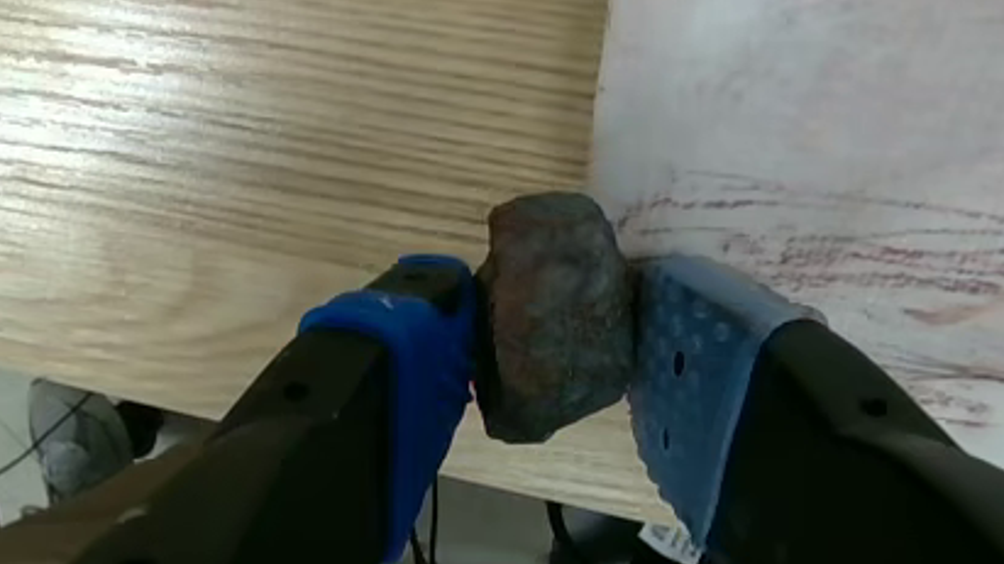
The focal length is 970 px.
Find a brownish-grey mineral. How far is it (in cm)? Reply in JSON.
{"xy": [553, 318], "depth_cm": 13.6}
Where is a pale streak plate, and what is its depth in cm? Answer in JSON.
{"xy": [902, 20], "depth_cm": 10.2}
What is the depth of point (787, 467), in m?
0.107
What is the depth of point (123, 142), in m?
0.143
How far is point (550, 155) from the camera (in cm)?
12.7
